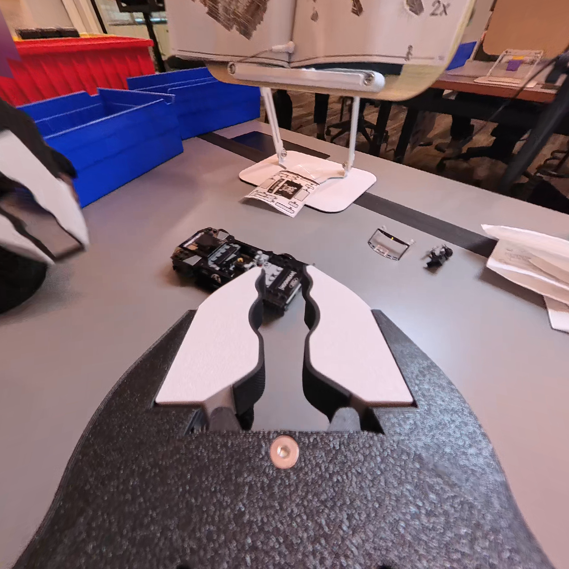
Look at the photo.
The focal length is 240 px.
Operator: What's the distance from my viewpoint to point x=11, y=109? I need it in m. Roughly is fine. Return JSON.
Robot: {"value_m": 0.19}
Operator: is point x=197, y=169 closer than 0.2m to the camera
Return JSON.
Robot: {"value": false}
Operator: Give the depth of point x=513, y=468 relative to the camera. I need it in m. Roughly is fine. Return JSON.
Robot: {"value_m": 0.16}
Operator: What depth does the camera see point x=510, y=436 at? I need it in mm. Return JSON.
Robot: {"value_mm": 177}
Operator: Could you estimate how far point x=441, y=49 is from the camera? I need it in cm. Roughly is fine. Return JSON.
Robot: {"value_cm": 22}
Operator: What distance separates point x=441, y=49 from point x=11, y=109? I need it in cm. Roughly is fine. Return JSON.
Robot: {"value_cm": 36}
